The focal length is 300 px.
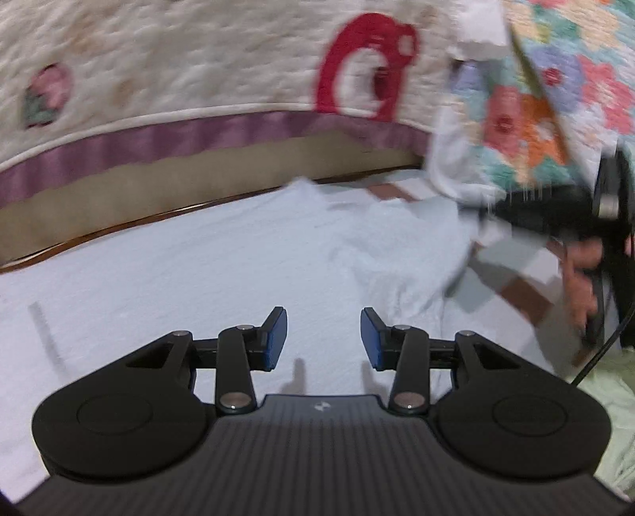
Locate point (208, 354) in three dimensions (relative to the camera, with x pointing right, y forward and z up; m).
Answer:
(-0.038, 0.091, -0.036)

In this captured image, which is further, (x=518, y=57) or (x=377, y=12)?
(x=518, y=57)

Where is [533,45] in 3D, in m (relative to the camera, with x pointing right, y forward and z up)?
(0.436, 0.388, 0.417)

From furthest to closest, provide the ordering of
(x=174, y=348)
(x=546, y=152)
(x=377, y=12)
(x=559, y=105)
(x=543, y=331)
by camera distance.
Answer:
1. (x=546, y=152)
2. (x=559, y=105)
3. (x=377, y=12)
4. (x=543, y=331)
5. (x=174, y=348)

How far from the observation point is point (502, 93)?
0.454 m

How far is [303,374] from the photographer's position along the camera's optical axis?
214mm

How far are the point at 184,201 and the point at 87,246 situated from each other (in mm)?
149

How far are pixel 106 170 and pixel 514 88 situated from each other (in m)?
0.708

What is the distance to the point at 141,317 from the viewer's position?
0.229 meters

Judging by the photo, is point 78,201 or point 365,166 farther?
point 365,166

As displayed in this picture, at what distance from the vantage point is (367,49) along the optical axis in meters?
0.337

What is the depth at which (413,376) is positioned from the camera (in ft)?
0.233

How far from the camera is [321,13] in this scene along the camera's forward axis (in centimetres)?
30.0

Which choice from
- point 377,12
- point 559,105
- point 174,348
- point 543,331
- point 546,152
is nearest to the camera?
point 174,348

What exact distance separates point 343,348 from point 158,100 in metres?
0.324

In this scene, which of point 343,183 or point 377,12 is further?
point 343,183

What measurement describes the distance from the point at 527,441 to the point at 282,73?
401mm

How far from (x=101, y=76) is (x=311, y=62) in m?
0.263

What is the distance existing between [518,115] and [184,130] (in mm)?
611

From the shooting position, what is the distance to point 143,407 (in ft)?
0.171

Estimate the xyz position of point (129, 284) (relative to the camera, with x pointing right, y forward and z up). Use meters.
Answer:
(-0.196, 0.258, -0.038)

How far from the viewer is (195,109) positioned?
0.994 feet

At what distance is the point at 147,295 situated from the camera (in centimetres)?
25.2
